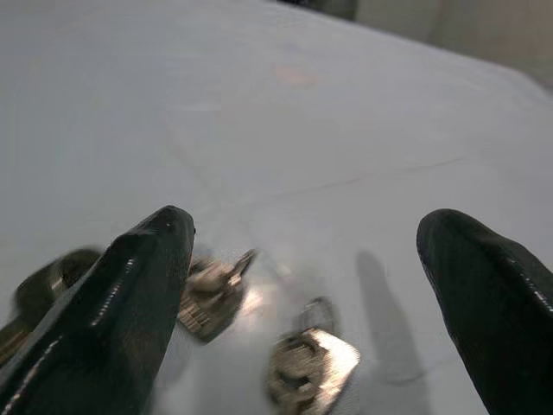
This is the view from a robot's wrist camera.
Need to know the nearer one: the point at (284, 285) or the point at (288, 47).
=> the point at (284, 285)
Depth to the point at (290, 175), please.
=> 8.6 in
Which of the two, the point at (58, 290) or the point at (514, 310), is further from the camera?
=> the point at (58, 290)
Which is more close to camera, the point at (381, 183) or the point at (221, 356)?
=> the point at (221, 356)
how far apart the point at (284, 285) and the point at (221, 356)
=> 1.6 in
